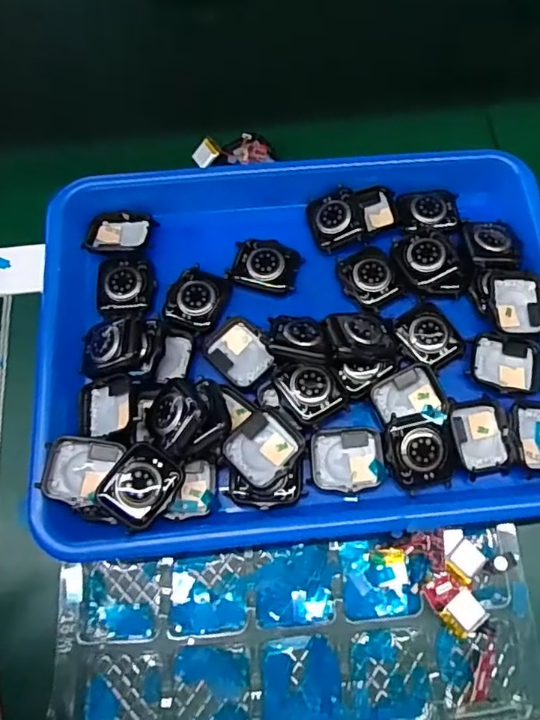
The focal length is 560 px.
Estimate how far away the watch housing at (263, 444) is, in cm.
31.9
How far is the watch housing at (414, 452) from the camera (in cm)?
32.6
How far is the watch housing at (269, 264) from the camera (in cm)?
37.1
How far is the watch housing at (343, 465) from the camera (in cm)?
33.0
